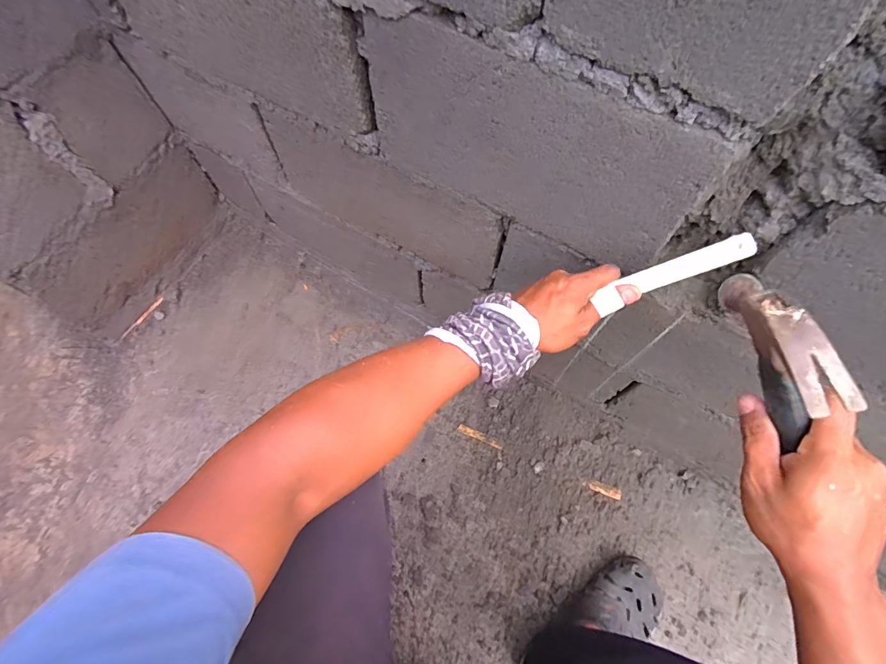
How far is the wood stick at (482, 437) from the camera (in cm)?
86.6
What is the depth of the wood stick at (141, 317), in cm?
95.1
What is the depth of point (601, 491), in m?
0.82
